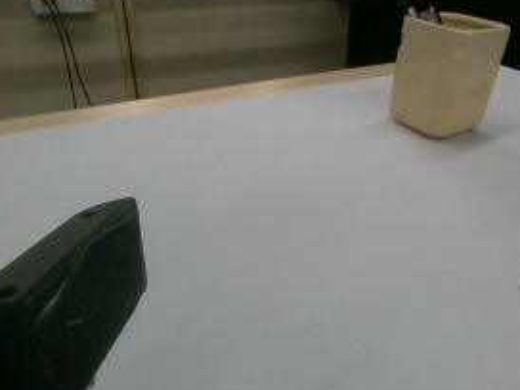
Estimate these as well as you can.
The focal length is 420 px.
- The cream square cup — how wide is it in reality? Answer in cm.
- 9.6 cm
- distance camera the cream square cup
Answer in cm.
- 38.3 cm
